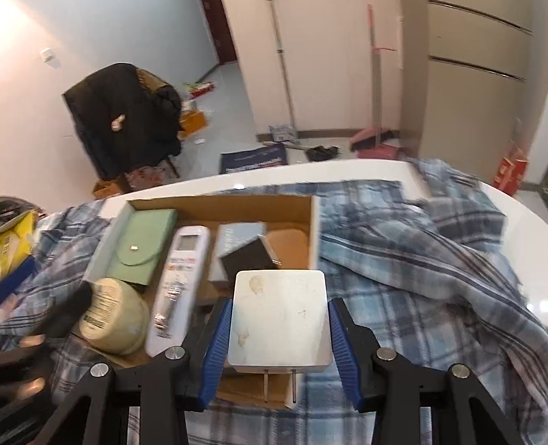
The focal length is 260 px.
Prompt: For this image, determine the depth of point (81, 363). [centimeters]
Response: About 20.0 cm

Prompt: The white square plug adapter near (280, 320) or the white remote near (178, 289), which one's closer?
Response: The white square plug adapter

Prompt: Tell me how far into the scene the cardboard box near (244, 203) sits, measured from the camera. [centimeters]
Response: About 26.5 cm

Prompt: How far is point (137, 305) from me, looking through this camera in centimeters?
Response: About 20.9 cm

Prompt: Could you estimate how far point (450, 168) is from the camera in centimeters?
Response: About 26.9 cm

